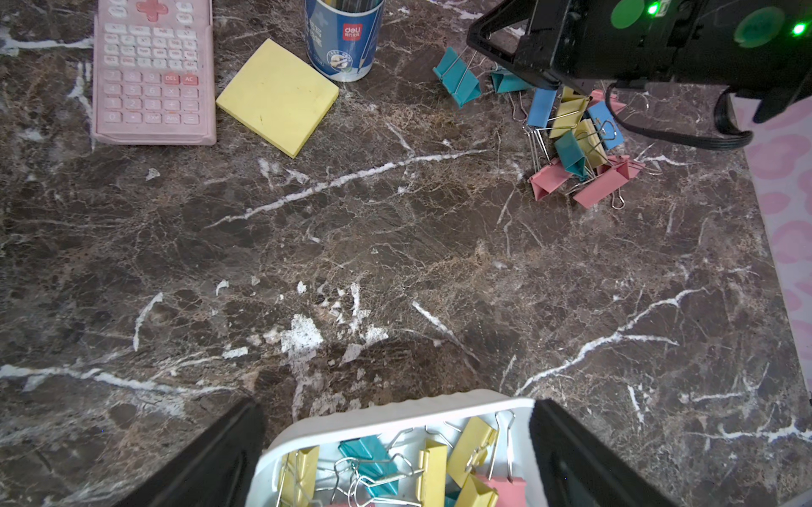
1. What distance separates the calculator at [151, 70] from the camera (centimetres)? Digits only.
22.6
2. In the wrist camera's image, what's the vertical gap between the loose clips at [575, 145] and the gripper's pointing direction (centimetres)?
up: 4.7
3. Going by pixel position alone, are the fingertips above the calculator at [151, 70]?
no
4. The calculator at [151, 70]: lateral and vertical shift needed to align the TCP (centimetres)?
left: 19.5, up: 10.8
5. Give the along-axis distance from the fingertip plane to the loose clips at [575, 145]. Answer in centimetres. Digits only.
25.5
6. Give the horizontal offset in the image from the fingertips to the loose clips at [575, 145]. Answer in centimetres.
right: 19.0
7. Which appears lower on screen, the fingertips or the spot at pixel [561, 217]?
the fingertips
